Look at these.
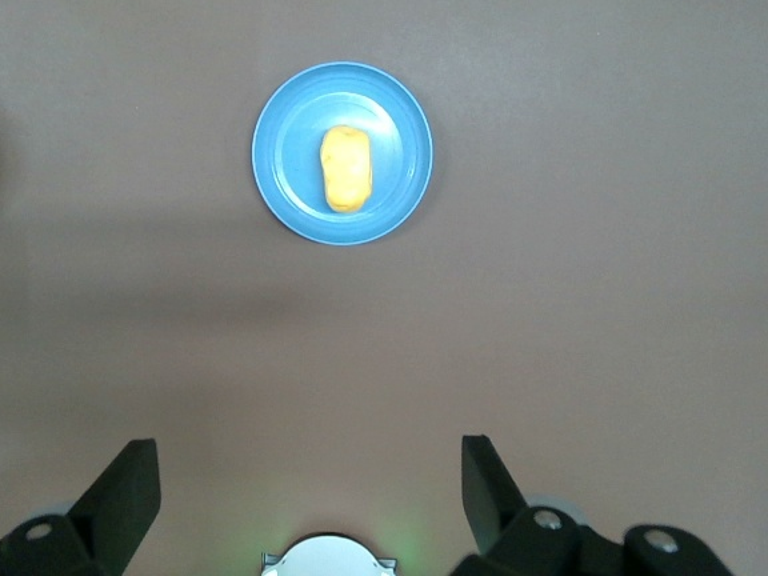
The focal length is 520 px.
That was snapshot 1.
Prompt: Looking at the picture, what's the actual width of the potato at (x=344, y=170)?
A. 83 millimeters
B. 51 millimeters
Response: B

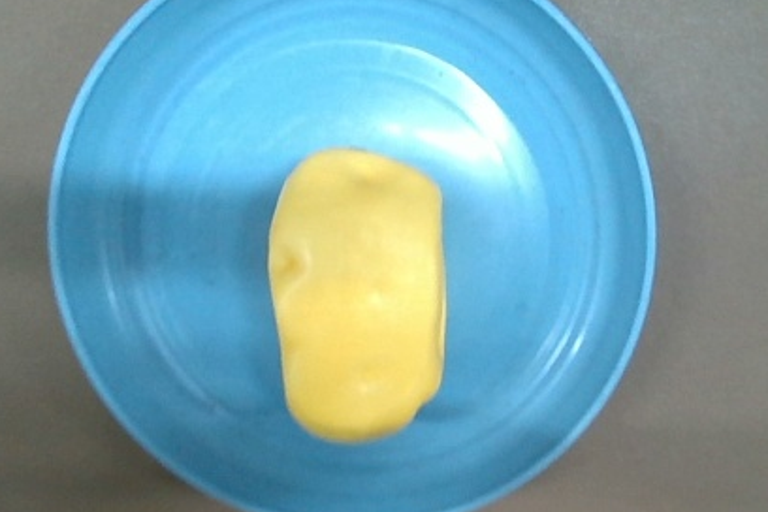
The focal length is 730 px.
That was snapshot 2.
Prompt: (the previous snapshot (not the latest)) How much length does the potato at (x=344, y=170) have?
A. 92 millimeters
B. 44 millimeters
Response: A

